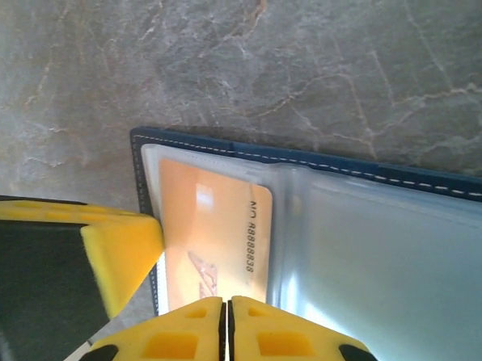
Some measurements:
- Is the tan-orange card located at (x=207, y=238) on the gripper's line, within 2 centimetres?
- yes
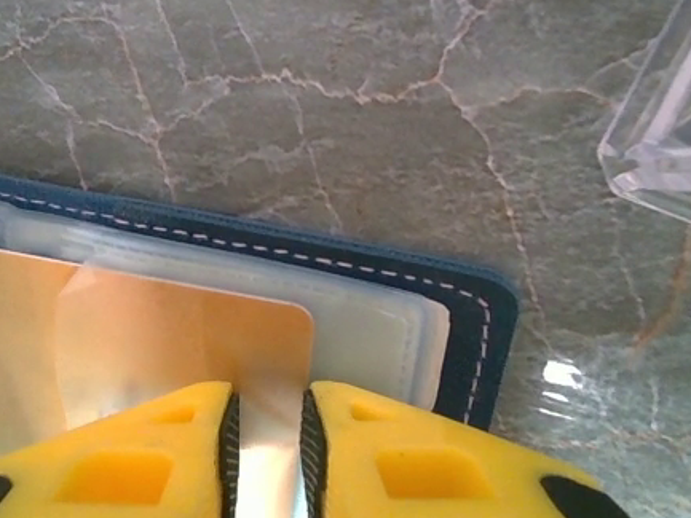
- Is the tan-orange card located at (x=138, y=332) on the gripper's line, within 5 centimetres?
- yes
